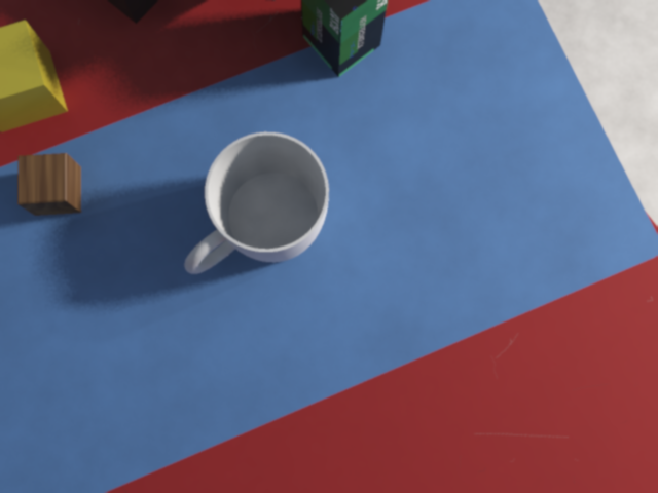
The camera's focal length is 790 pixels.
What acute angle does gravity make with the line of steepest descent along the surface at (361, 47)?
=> About 0°
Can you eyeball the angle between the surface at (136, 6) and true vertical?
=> About 0°
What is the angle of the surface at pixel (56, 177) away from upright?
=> About 90°
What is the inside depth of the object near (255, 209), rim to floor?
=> About 7.5 cm
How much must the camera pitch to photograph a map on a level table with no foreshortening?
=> About 11°
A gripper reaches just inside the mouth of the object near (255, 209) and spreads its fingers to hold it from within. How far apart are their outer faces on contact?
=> About 8.4 cm
